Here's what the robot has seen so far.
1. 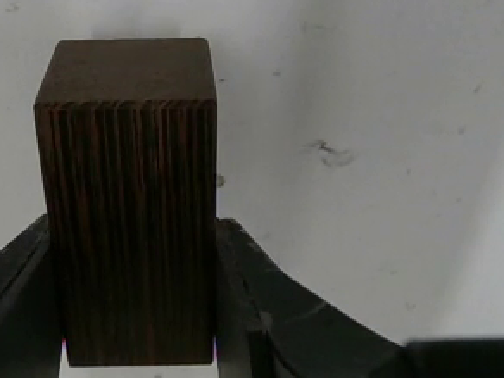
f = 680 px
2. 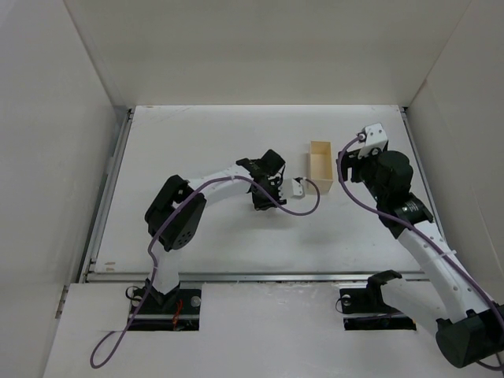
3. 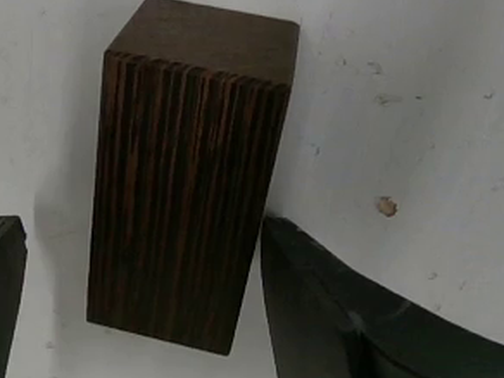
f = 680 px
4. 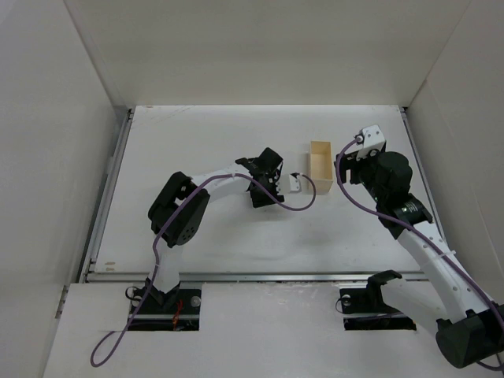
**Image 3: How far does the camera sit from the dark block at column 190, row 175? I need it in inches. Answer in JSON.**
{"estimate_in": 4.4}

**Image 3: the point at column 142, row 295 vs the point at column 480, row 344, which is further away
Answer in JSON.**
{"estimate": "point at column 142, row 295"}

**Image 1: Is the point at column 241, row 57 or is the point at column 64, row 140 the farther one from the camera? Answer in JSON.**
{"estimate": "point at column 241, row 57"}

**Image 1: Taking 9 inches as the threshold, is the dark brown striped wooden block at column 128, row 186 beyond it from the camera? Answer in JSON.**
{"estimate": false}

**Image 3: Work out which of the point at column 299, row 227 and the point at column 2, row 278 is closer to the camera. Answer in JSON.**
{"estimate": "point at column 2, row 278"}

